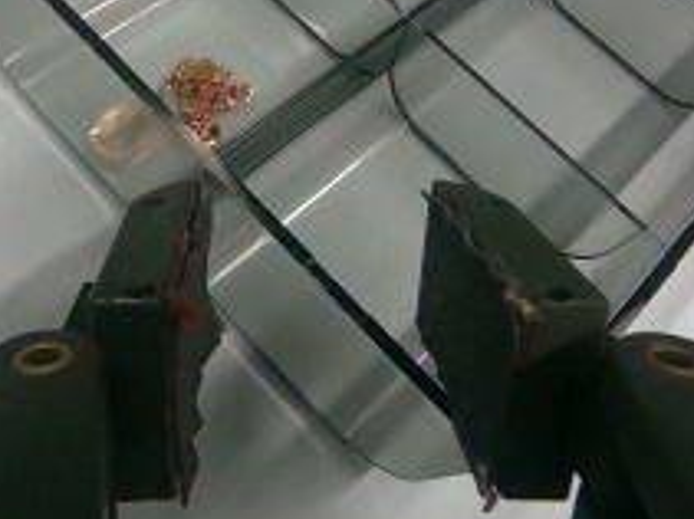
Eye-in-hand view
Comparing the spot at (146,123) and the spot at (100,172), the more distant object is the spot at (100,172).
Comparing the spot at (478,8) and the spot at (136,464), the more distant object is the spot at (478,8).
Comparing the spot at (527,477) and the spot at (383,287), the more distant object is the spot at (383,287).
